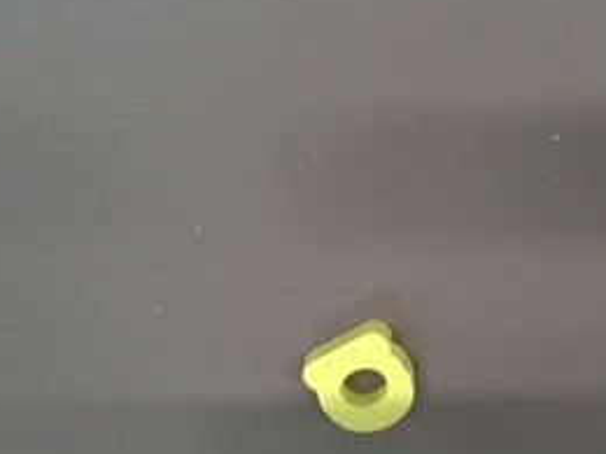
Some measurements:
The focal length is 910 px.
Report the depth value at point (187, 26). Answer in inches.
Roughly 8.5 inches from the viewpoint.

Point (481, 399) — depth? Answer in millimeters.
The camera is 230 millimeters from point (481, 399).

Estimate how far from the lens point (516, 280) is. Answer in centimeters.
Maybe 21.9 centimeters.

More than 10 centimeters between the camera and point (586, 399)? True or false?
True.

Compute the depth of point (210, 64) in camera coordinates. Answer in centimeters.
21.8 centimeters from the camera.

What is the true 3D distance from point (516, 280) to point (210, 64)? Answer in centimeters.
Looks like 9.0 centimeters.

